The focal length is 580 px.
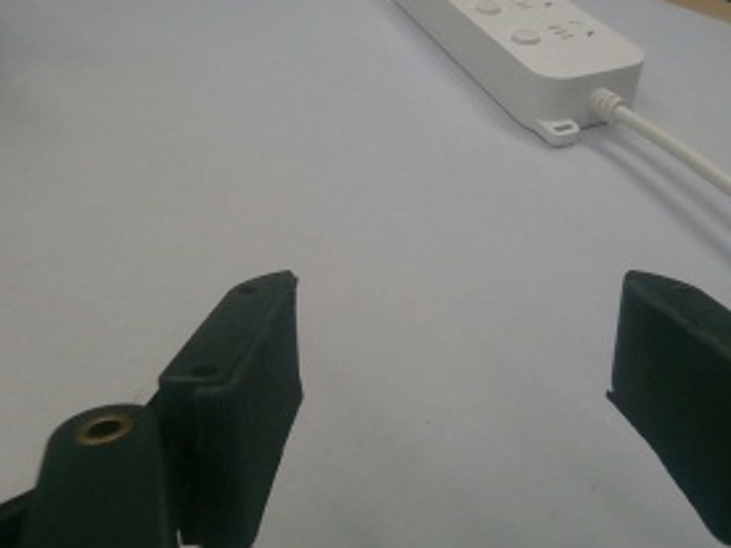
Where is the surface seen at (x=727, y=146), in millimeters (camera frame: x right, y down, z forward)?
(185, -65, 283)

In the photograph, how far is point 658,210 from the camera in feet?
0.823

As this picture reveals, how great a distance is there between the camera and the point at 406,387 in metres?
0.188

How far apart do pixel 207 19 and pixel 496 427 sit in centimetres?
34.3

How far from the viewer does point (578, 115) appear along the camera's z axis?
286 mm

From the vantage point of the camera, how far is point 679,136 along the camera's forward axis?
0.291 metres

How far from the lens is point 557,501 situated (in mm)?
160

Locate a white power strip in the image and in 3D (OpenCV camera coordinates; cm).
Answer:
[515,35], at (7.9, -12.5, 29.8)

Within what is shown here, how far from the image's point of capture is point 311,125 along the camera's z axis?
29.9 cm

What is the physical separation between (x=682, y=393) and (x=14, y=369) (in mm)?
199

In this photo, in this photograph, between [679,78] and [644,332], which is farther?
[679,78]

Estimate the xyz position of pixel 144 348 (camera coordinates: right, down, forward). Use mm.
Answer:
(-75, 25, 201)

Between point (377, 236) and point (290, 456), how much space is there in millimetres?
101

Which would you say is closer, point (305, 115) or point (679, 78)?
point (305, 115)

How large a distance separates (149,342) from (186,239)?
5.3 cm

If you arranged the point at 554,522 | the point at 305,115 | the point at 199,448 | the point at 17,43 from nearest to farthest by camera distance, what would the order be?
the point at 199,448 → the point at 554,522 → the point at 305,115 → the point at 17,43

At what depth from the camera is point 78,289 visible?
0.221 metres

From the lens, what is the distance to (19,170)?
275 mm
